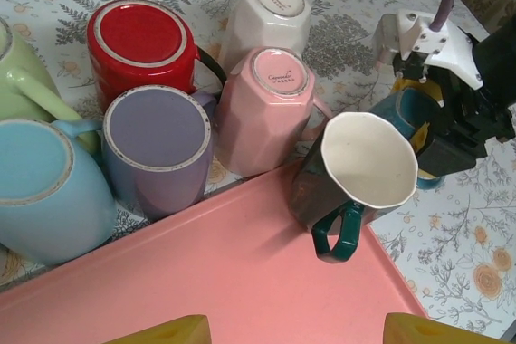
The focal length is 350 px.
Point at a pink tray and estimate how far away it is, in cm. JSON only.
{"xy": [225, 291], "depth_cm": 30.8}
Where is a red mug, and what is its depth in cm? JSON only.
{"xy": [141, 51], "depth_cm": 27.5}
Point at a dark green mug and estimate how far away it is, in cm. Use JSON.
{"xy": [359, 177], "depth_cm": 31.8}
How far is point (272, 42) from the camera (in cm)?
31.1
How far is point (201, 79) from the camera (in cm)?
38.4
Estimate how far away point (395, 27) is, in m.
0.258
